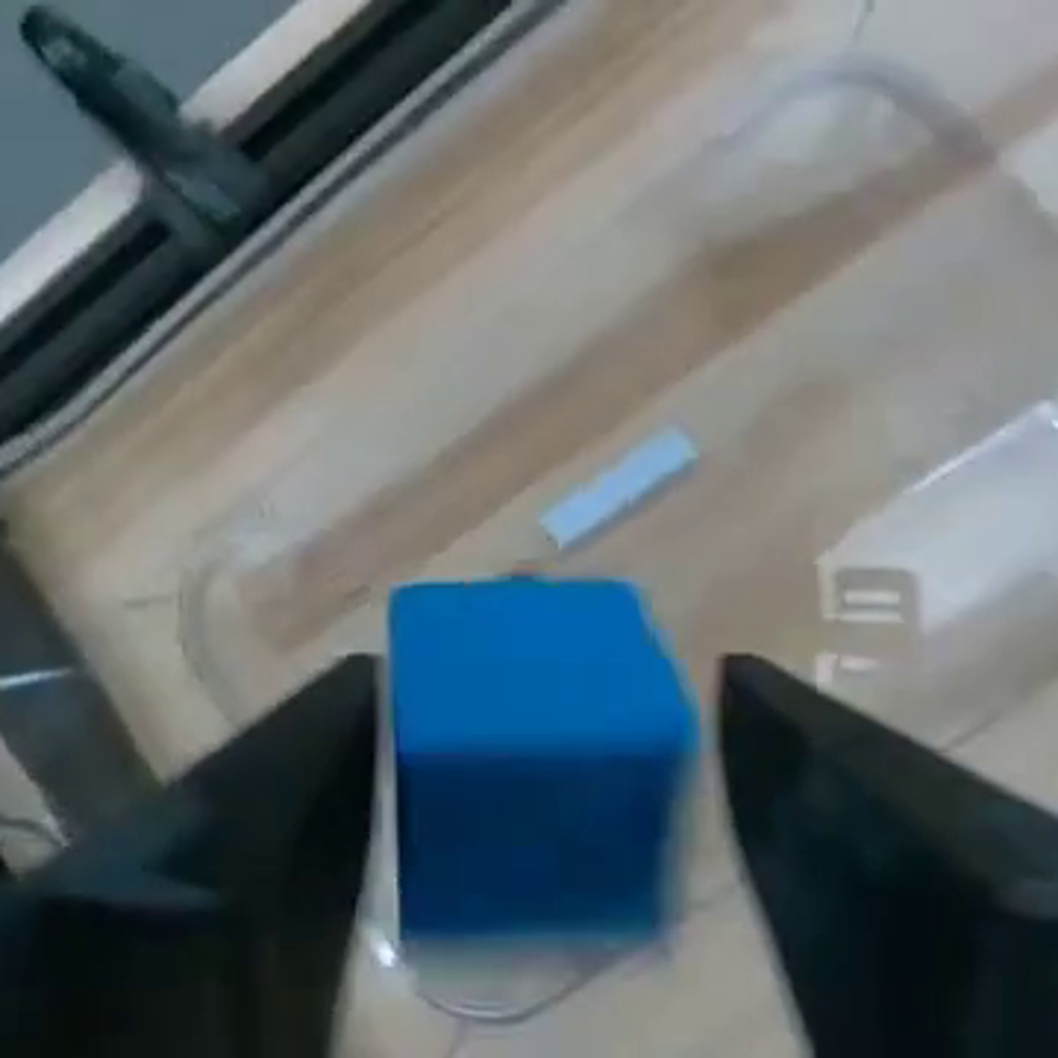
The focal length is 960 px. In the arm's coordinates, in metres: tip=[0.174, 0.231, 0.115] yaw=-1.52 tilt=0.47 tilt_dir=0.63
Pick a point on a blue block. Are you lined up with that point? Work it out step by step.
Blue block: at (545, 736)
Going straight down, the gripper lands at: (559, 702)
Gap right in the image: about 0.002 m
Gap up in the image: about -0.001 m
Image right, in the arm's axes = (cos(yaw), sin(yaw)) = (cos(-1.52), sin(-1.52)) = (0.051, -0.999)
Image up, in the arm's axes = (-sin(yaw), cos(yaw)) = (0.999, 0.051)
Move = gap right * image right + gap up * image up = 0.002 * (0.051, -0.999) + (-0.001) * (0.999, 0.051) = (-0.001, -0.002) m
Target = tip + move = (0.174, 0.231) + (-0.001, -0.002) = (0.173, 0.229) m
Distance to move = sqrt((-0.001)^2 + (-0.002)^2) = 0.002 m
Lined up (within 0.02 m)? 0.002 < 0.02, so yes
